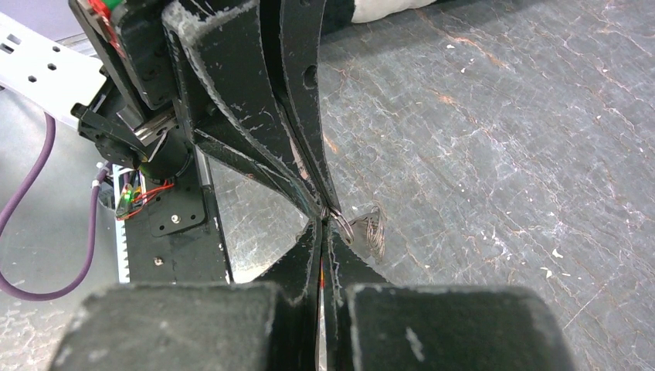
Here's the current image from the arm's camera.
The distance from the camera to the spot at pixel (556,39) is 18.8 in.
The extra depth of the spot at pixel (351,91) over the spot at pixel (568,305) is 5.1 in.
The spot at pixel (534,202) lies at roughly 15.2 in from the camera.
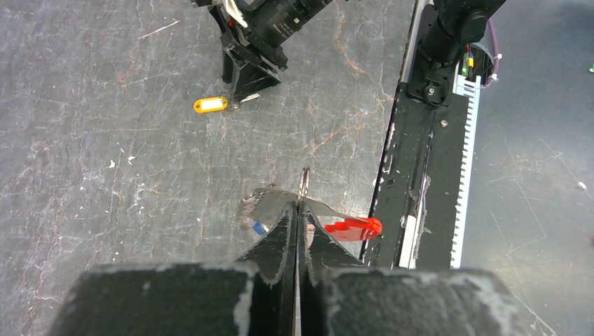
The distance from the camera to the spot at pixel (97,253) is 14.4 in.
The extra depth of the spot at pixel (373,29) over the spot at pixel (298,204) is 14.5 in.
The spot at pixel (49,105) lies at roughly 16.6 in from the camera.
